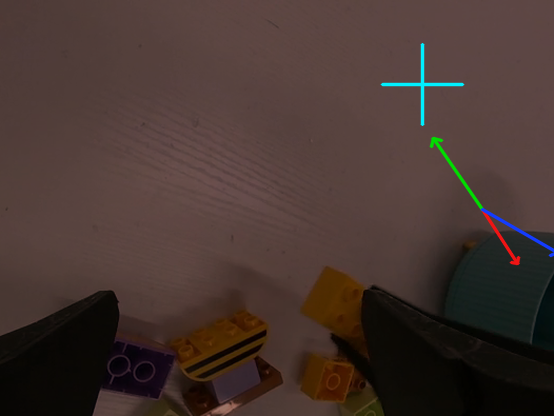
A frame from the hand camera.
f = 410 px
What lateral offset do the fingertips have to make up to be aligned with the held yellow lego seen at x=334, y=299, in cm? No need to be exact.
Close to 5 centimeters to the right.
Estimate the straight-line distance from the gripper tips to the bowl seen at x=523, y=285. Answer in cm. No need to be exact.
About 28 centimeters from the bowl seen at x=523, y=285.
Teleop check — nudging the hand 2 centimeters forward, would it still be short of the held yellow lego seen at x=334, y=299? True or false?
true
